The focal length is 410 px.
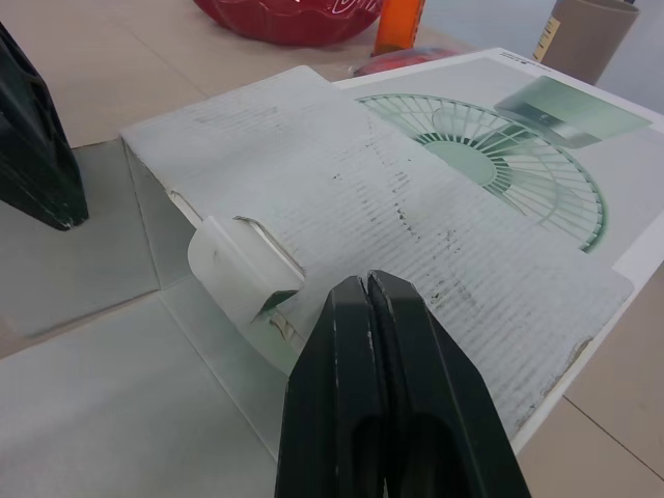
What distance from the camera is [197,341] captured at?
0.598ft

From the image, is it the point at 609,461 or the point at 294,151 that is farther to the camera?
the point at 609,461

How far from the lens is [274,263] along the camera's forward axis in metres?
0.105

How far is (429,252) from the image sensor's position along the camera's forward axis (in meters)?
0.118

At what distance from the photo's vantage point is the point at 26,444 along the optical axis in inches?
5.68

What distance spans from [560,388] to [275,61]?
420mm

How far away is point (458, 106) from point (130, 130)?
14.5 centimetres

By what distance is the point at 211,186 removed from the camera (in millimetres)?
125

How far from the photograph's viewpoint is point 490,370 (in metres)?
0.095

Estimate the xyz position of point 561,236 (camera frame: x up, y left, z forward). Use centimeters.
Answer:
(0.5, -7.6, 13.4)

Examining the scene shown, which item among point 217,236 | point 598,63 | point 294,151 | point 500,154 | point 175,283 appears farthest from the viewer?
point 598,63

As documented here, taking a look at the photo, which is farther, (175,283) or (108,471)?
(175,283)

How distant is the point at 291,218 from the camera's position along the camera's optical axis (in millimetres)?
120

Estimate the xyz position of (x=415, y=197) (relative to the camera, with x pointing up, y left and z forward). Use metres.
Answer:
(0.018, -0.027, 0.134)

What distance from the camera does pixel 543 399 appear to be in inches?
3.60

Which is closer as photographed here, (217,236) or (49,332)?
(217,236)

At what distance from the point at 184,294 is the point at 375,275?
132 millimetres

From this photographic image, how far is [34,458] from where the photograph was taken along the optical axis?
0.465 ft

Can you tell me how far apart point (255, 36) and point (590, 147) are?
1.259ft

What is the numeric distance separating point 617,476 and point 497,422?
0.510 feet

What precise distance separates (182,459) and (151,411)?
23 mm

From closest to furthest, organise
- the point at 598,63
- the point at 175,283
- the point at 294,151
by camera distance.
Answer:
the point at 294,151, the point at 175,283, the point at 598,63

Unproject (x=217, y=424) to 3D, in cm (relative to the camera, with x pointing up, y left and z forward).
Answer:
(-6.8, 4.6, 15.8)
